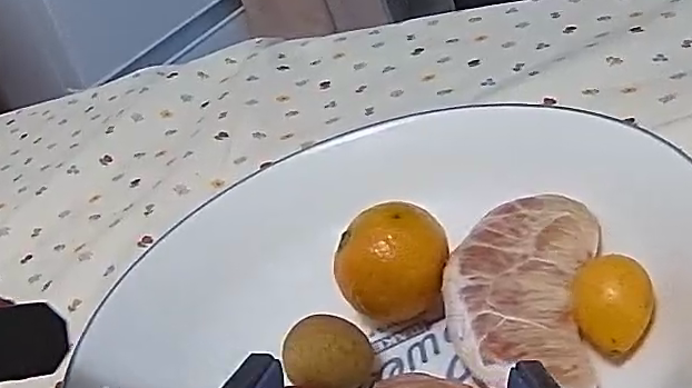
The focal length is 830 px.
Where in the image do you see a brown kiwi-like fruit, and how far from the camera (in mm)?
(329,352), 239 mm
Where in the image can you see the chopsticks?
can't see any chopsticks
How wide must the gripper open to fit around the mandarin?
35 mm
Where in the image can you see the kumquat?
(613,306)
